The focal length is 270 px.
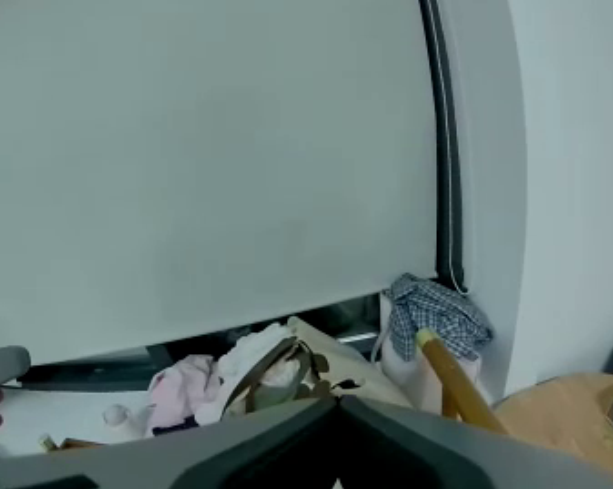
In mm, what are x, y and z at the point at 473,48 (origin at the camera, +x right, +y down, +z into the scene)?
(309, -391, 416)

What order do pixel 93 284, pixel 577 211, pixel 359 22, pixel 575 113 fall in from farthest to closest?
pixel 93 284
pixel 359 22
pixel 577 211
pixel 575 113

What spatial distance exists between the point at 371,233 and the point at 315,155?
9.32 inches

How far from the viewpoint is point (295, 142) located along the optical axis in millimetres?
604

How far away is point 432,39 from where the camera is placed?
523 mm

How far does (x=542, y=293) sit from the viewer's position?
40.8 centimetres

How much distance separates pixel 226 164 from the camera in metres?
0.611

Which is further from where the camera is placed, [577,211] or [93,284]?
[93,284]

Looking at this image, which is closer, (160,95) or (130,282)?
(160,95)

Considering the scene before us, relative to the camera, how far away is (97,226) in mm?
631

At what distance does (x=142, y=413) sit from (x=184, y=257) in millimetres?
567

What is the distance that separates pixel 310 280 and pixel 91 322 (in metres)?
0.670

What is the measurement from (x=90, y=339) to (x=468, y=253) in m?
1.116

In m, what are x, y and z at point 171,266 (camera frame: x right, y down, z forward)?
(-0.344, 0.051, 0.675)

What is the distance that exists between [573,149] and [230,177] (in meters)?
0.689

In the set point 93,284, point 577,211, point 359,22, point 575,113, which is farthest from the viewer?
point 93,284

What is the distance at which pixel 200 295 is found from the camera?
704mm

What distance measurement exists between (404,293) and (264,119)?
1.656ft

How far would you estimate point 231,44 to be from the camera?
0.533 metres

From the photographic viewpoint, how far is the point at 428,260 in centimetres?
71.6

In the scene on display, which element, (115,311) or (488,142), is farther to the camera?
(115,311)

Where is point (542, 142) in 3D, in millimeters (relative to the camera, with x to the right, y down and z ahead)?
(375, -176, 339)

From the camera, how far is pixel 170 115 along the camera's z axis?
1.873 feet
